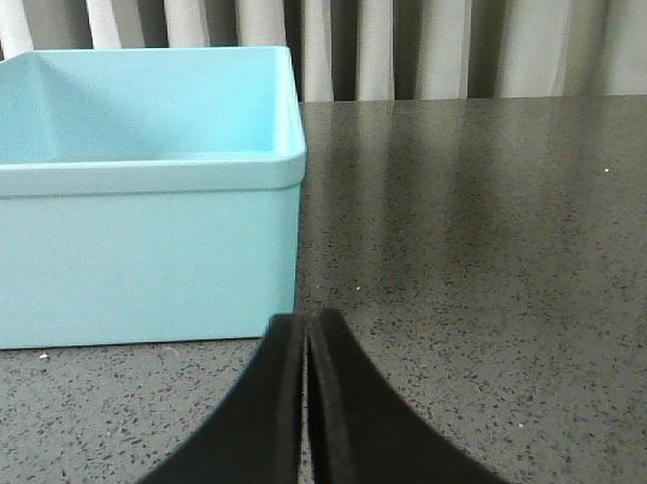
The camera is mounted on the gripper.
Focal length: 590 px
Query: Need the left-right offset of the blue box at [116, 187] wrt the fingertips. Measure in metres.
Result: Just about 0.085 m to the left.
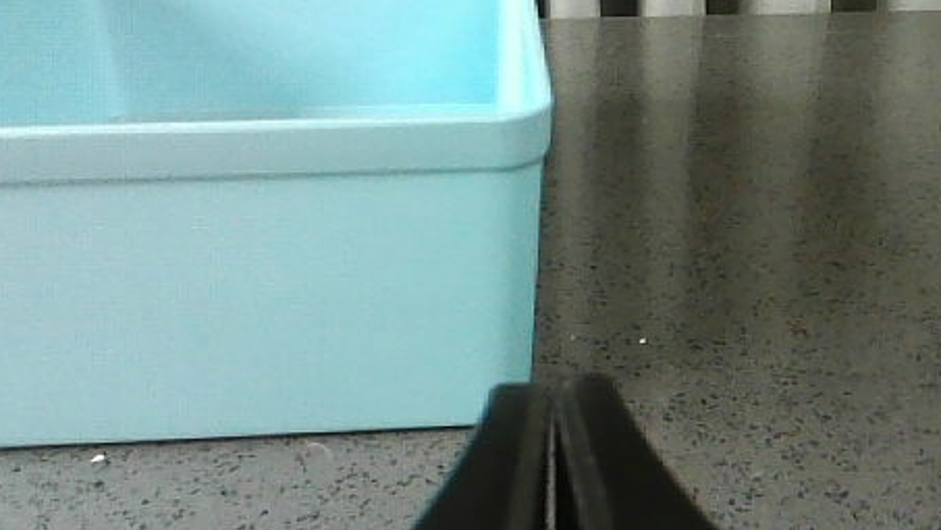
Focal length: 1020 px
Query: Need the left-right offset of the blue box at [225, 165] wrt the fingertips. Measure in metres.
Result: Just about 0.084 m to the left.
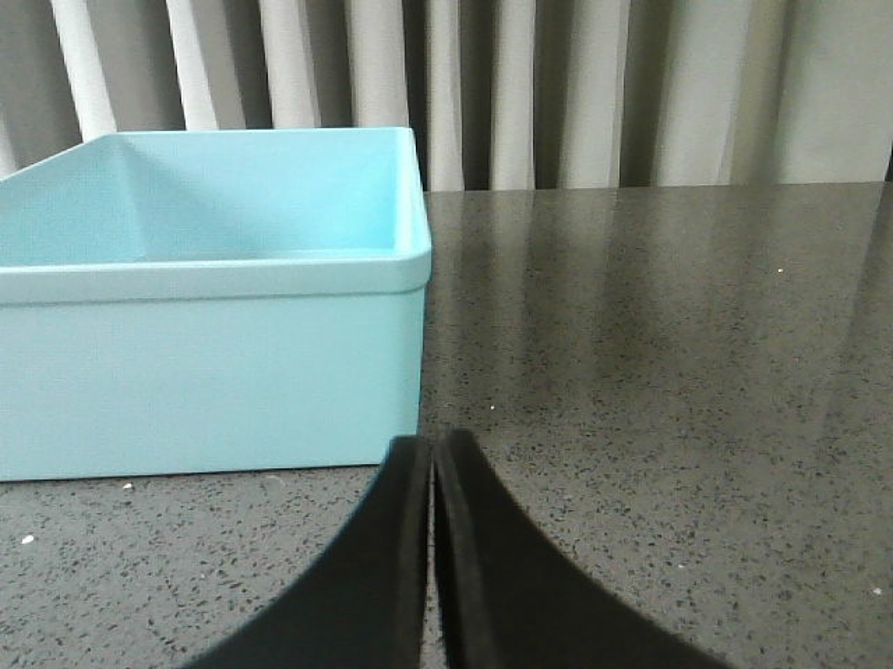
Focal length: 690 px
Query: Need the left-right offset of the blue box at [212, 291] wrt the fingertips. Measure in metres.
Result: Just about 0.085 m to the left.
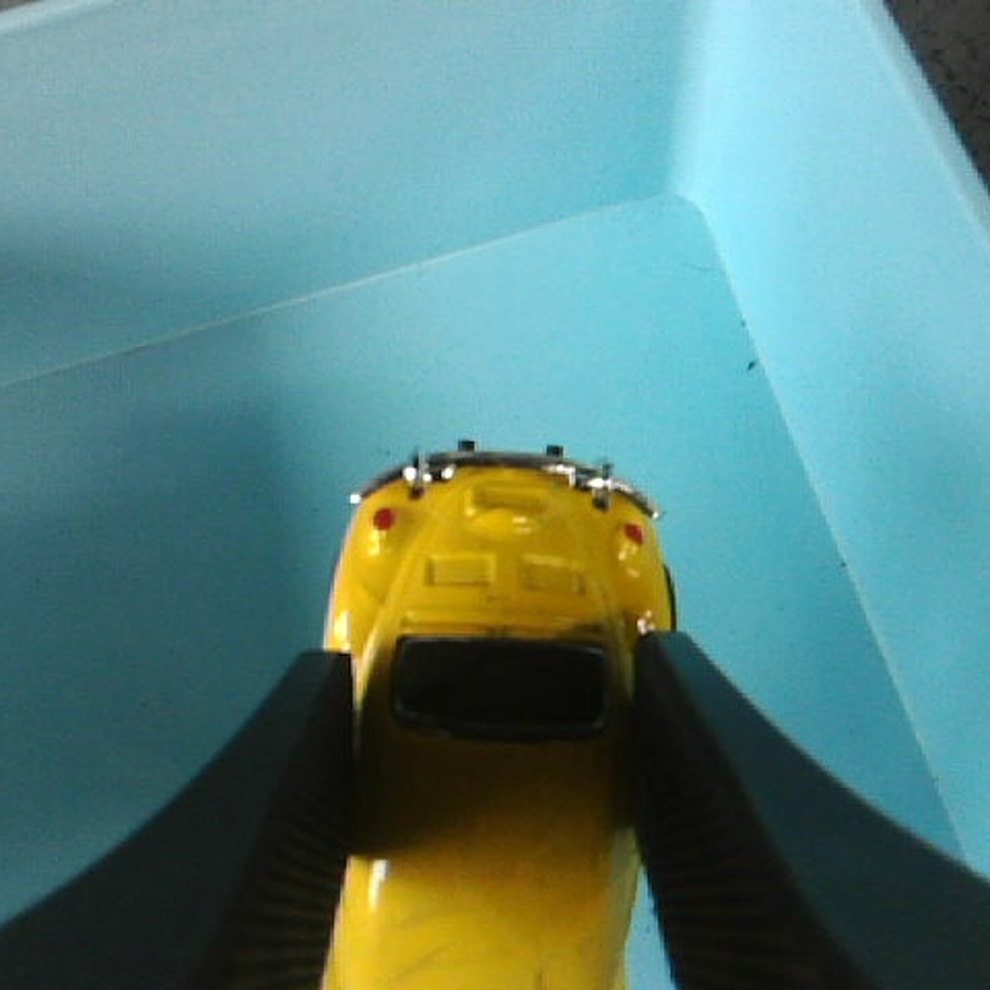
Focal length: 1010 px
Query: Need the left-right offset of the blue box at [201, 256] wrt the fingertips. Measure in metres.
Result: Just about 0.074 m to the left.
